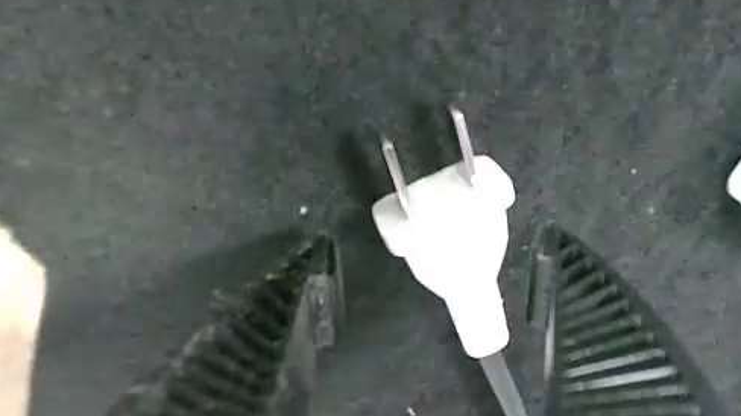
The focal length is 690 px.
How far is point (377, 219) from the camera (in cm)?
11.9
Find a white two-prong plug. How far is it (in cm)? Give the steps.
Location: (442, 220)
Edges: (410, 268), (513, 191)
Size in the image = sqrt((513 - 410)^2 + (268 - 191)^2) = 129 px
Physical size ≈ 2.2 cm
Depth = focal length * physical size / size in the image = 690 * 2.2 / 129 = 11.8 cm
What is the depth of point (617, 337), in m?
0.097
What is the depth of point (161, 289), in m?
0.120
